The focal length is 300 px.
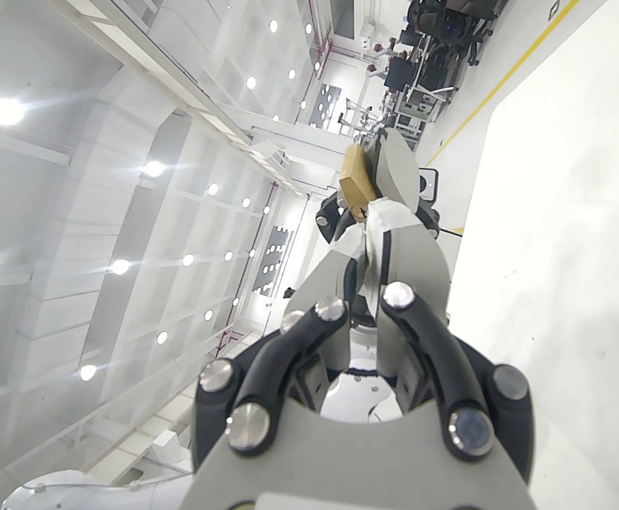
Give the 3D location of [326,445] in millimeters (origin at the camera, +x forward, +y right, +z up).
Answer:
(73, 5, -43)

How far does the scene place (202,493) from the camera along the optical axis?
70mm

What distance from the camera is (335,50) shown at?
7.237 m

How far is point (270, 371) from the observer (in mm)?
86

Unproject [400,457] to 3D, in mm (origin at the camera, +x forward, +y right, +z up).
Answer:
(68, 20, -45)

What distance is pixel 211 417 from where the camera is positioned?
86 mm

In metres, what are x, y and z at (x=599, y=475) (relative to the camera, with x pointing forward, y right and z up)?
(0.201, 0.214, -0.168)

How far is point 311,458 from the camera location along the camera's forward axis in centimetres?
7.1

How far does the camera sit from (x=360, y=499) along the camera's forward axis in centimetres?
6.3

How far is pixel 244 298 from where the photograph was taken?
27.196 feet

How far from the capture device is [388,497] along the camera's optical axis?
0.063m

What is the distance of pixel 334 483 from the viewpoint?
0.218ft
